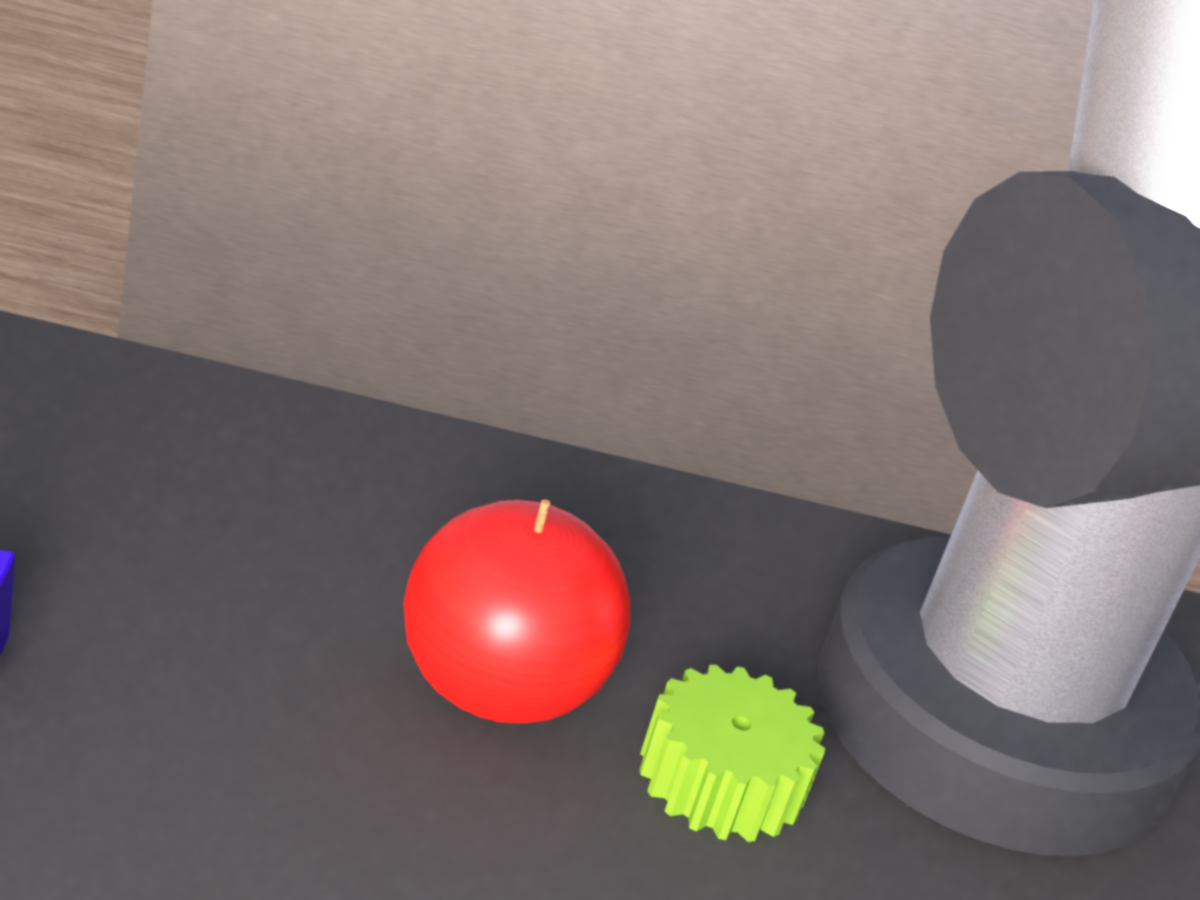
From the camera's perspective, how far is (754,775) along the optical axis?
0.579 metres

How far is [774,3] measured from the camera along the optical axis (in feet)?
5.375

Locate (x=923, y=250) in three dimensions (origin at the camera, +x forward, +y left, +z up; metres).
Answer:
(1.750, -0.282, 0.174)

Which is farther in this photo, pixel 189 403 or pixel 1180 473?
pixel 189 403

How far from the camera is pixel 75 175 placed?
2166 mm

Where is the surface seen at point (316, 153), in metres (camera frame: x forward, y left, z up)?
(1.747, 0.247, 0.258)

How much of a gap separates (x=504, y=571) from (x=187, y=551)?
0.124m

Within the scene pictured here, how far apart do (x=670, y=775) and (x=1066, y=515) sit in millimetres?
138

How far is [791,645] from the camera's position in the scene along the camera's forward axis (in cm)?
67.0

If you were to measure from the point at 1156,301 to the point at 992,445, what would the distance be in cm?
7.4

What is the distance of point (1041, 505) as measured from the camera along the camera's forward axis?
1.810 ft

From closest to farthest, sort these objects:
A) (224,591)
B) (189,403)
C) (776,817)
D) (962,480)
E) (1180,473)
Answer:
(1180,473) → (776,817) → (224,591) → (189,403) → (962,480)

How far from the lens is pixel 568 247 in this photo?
177.7 centimetres

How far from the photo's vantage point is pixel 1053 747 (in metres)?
0.601

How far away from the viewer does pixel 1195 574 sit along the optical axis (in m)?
2.018

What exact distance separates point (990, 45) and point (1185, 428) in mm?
1175

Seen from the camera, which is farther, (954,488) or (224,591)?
(954,488)
